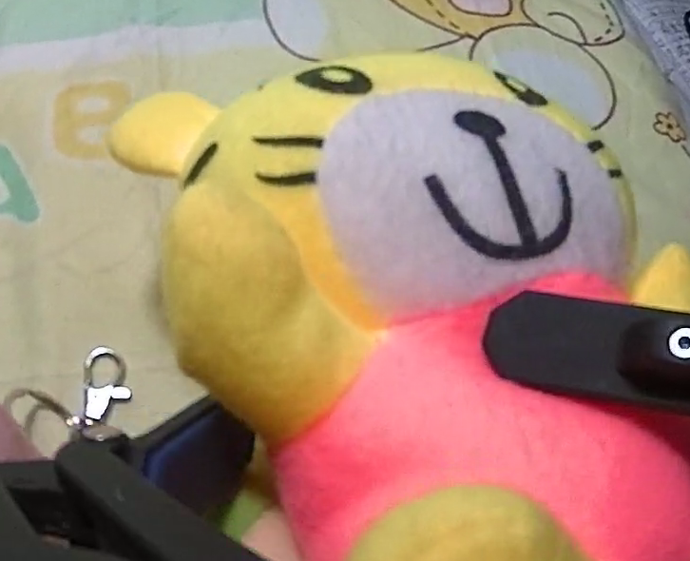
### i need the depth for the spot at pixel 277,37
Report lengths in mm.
around 281 mm

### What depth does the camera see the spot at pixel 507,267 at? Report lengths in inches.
around 5.1 in

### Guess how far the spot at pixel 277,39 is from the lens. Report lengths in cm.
around 28.1 cm

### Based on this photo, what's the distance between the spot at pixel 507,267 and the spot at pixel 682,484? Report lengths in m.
around 0.052 m

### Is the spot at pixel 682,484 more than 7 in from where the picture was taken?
no

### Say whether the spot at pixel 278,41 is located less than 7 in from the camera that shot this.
no

